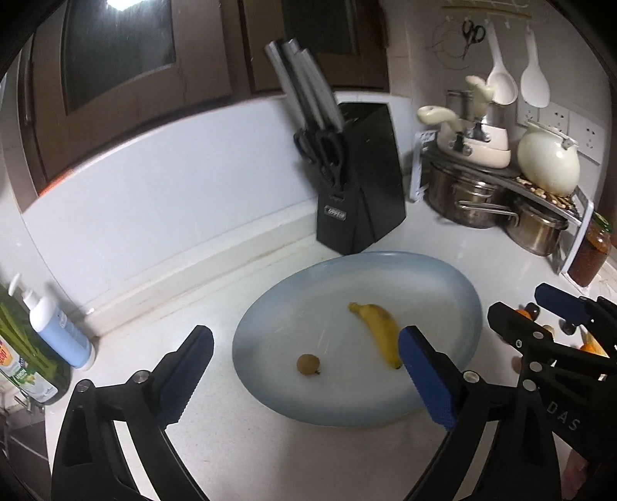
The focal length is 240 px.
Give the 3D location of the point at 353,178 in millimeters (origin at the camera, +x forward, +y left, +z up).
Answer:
(299, -63, 111)

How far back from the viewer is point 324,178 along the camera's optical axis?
1.077 ft

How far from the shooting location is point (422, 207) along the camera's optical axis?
49.3 cm

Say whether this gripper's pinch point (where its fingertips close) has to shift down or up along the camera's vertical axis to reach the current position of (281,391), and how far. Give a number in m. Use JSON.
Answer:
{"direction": "down", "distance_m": 0.095}

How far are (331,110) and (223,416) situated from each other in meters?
0.352

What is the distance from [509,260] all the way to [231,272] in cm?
50.6

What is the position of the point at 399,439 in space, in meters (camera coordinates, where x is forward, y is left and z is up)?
(0.162, -0.087, -0.165)

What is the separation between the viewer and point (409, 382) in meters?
0.203

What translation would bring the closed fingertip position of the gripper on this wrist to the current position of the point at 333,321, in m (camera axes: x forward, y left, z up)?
(0.148, -0.034, -0.038)

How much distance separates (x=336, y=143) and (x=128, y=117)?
0.291 m

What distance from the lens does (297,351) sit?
252 mm

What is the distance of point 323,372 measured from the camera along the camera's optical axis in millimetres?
229

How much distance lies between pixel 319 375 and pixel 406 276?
0.188 metres

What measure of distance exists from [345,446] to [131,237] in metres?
0.365

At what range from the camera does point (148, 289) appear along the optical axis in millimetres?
308

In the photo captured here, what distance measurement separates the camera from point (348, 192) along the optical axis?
321mm

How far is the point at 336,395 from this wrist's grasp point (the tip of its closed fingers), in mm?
126

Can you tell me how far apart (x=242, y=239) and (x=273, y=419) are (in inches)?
10.53

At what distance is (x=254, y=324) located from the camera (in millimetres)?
271

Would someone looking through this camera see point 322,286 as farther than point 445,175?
No

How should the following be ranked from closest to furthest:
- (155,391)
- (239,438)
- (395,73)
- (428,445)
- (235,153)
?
(155,391)
(428,445)
(239,438)
(235,153)
(395,73)

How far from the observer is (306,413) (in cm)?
18.5

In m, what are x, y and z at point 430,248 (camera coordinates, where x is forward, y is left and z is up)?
(0.375, -0.218, 0.023)

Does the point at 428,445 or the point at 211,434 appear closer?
the point at 428,445

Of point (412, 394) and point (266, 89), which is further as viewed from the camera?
point (266, 89)

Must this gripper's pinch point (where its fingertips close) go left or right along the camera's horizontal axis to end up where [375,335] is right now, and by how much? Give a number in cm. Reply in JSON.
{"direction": "right", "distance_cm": 7.5}

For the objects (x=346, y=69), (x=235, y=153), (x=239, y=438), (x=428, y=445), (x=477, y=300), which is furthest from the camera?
(x=346, y=69)
